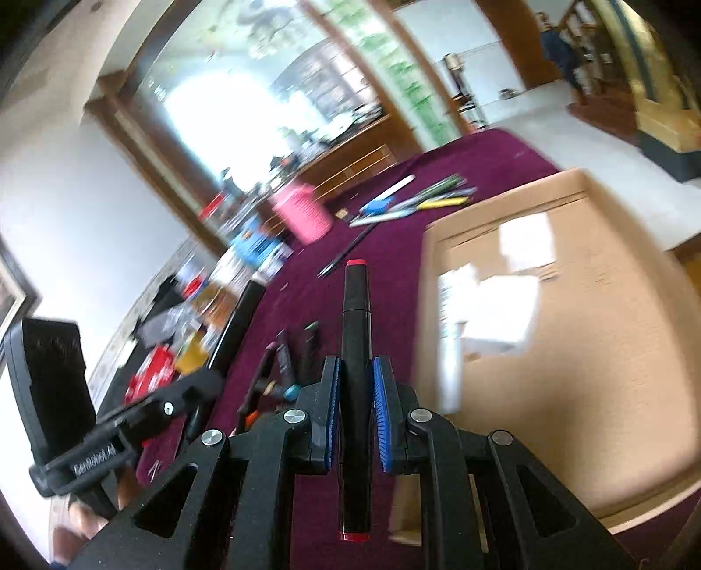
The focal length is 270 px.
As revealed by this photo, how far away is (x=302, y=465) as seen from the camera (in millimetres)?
67

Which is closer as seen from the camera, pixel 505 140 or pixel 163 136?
pixel 505 140

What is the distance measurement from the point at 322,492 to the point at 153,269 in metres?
1.846

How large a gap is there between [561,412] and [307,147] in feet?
4.475

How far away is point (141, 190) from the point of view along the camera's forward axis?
1343 millimetres

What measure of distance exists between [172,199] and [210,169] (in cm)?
33.2

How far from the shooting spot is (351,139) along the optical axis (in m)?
1.060

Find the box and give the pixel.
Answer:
(592, 351)

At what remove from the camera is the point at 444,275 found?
0.261m

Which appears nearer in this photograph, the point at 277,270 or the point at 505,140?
the point at 505,140

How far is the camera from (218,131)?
131.9cm

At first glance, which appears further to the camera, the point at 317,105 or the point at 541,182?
the point at 317,105

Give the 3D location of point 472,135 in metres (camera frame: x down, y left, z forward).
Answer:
(-0.383, -0.286, 0.512)

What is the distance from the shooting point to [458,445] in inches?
2.51

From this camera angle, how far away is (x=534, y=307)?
179 millimetres

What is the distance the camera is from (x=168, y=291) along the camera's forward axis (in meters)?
1.388

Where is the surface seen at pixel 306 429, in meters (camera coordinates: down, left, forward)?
(0.042, 0.014, 0.077)

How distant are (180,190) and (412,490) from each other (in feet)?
6.501
